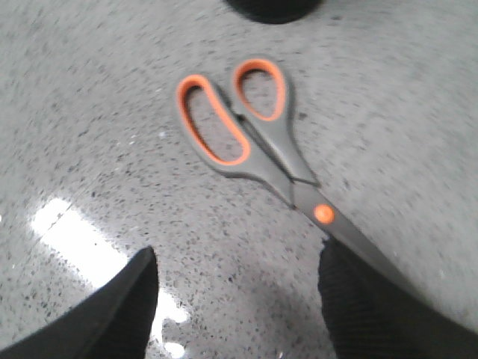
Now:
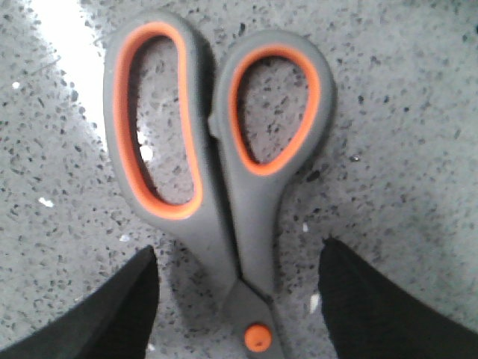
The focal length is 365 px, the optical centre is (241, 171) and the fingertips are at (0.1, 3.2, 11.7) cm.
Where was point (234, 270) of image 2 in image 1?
[286, 176]
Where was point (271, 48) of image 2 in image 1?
[246, 63]
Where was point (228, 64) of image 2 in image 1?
[229, 80]
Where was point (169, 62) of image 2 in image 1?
[200, 99]
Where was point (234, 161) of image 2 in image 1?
[254, 119]
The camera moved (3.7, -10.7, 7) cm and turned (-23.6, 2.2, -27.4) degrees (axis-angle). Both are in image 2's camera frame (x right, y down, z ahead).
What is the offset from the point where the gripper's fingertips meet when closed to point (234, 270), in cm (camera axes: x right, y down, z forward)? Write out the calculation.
Match in image 1: (286, 176)
Lens distortion: small
Corrected for the turn = (286, 176) rotated by (23.6, -2.2, 27.4) degrees = (304, 43)
Shift in y = 43 - 270 = -227 px
Pixels from centre = 43 - 171 = -128 px
Depth = (focal length * move down - pixels from centre * move ahead) / shift = (365 * (-10.7) - (-128) * 7) / (-227) = (-3905.5 - (-896)) / (-227) = -3009.5 / (-227) = 13.3 cm
Right of the camera = (x - centre x) * depth / focal length = (234 - 241) * 13.3 / 365 = -0.3 cm
Down from the camera = (y - centre y) * depth / focal length = (270 - 171) * 13.3 / 365 = 3.6 cm
From the fingertips = (right, down, depth) - fingertips = (-0.3, 3.6, 13.3) - (0.1, 3.2, 11.7) = (-0.4, 0.4, 1.6) cm
If I closed now, would that point be between the fingertips? maybe
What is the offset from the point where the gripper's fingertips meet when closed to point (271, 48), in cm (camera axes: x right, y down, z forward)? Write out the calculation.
Match in image 1: (246, 63)
Lens distortion: small
Corrected for the turn = (246, 63) rotated by (23.6, -2.2, 27.4) degrees = (334, -112)
Shift in y = -112 - 48 = -160 px
Pixels from centre = -112 - 171 = -283 px
Depth = (focal length * move down - pixels from centre * move ahead) / shift = (365 * (-10.7) - (-283) * 7) / (-160) = (-3905.5 - (-1981)) / (-160) = -1924.5 / (-160) = 12.0 cm
Right of the camera = (x - centre x) * depth / focal length = (271 - 241) * 12.0 / 365 = 1.0 cm
Down from the camera = (y - centre y) * depth / focal length = (48 - 171) * 12.0 / 365 = -4.0 cm
From the fingertips = (right, down, depth) - fingertips = (1.0, -4.0, 12.0) - (0.1, 3.2, 11.7) = (0.9, -7.2, 0.3) cm
If I closed now, would that point be between the fingertips? no
